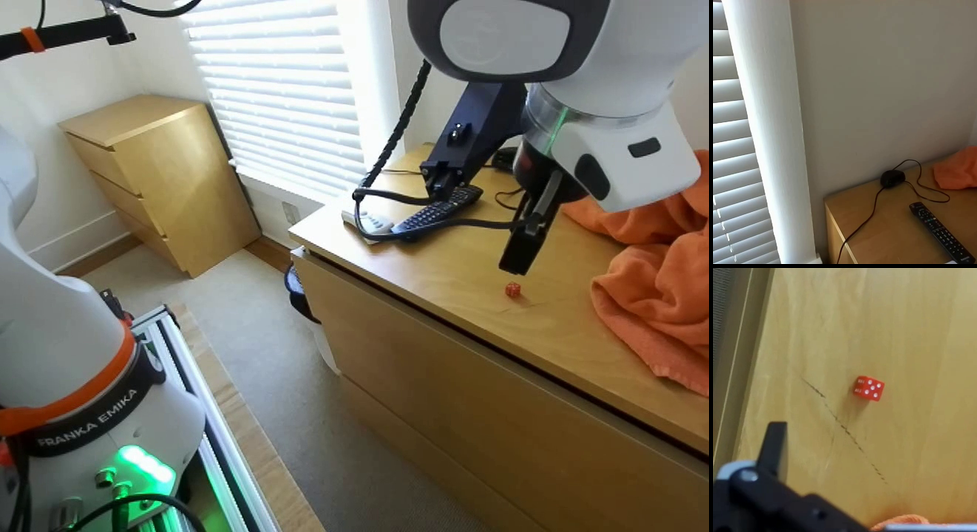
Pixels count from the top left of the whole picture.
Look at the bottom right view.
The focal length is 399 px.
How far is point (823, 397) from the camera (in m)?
0.296
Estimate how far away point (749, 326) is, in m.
0.307
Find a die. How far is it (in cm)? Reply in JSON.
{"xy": [869, 389], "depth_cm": 29.1}
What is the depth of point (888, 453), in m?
0.316
